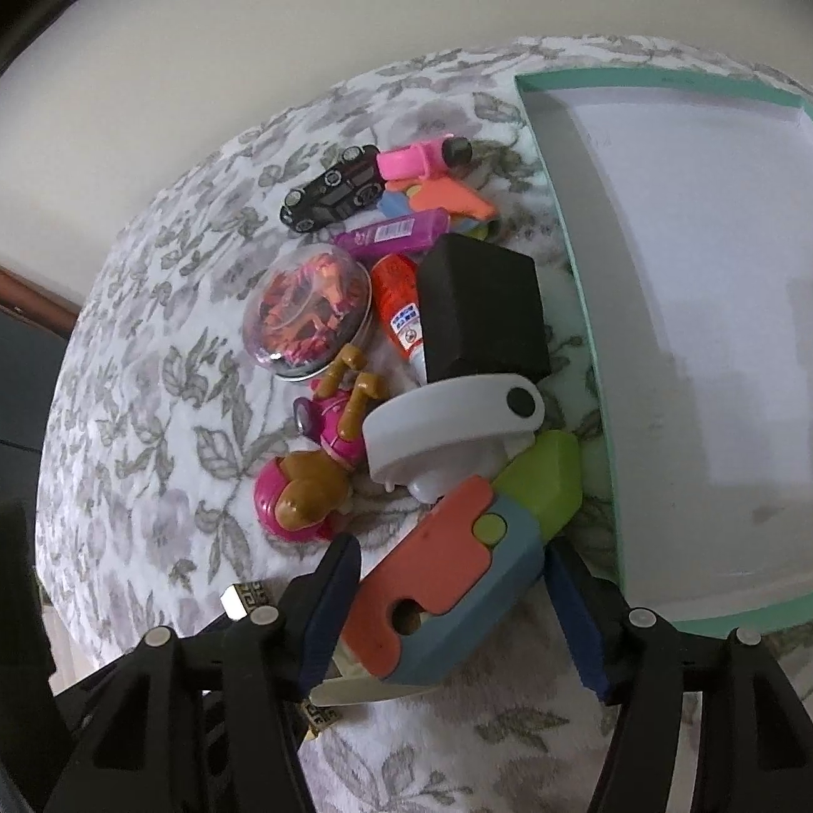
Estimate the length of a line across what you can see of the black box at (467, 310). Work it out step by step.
Real span ≈ 4.4 cm
Edge pixels: (420, 315), (541, 303)
Span in the image = √((541 − 420)² + (315 − 303)²) = 122 px
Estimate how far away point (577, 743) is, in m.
0.11
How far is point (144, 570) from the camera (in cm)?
20.7
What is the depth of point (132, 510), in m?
0.22
